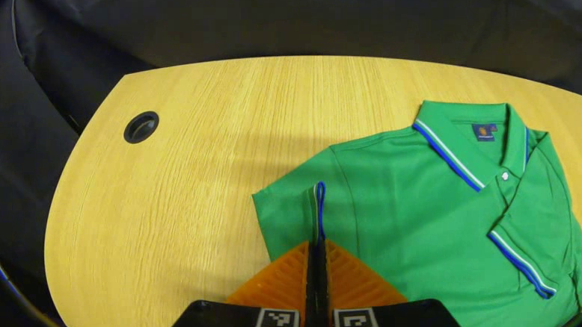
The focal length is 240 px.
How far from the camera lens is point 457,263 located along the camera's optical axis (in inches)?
5.57

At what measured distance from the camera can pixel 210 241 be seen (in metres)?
0.178

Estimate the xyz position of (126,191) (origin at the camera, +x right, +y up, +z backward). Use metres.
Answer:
(-0.177, -0.036, -0.209)

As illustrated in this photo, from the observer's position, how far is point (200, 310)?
6.9 centimetres

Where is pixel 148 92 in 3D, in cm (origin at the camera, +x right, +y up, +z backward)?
(-21.7, 11.5, -29.8)

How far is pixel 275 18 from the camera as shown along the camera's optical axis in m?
0.250

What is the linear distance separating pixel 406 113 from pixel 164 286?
12.22 inches

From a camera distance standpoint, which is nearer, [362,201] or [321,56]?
[362,201]

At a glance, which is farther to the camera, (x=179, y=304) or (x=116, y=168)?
(x=116, y=168)

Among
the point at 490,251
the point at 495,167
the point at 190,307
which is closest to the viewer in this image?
the point at 190,307

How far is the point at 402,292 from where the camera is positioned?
0.138m

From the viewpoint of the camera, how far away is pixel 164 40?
276 mm

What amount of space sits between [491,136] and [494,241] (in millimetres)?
141

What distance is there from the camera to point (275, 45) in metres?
0.293

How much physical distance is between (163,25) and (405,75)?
35.1 centimetres

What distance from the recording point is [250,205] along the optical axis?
195mm

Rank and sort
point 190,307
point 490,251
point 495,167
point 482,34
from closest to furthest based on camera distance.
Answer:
point 190,307 → point 490,251 → point 495,167 → point 482,34

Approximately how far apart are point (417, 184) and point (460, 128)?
0.335ft

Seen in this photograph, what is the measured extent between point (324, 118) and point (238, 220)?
0.468ft

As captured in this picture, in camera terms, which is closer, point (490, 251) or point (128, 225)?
point (490, 251)

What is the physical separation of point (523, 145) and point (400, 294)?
264 millimetres

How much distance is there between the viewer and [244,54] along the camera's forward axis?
1.017 ft

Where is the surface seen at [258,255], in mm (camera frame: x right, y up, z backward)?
(-26, -80, -170)
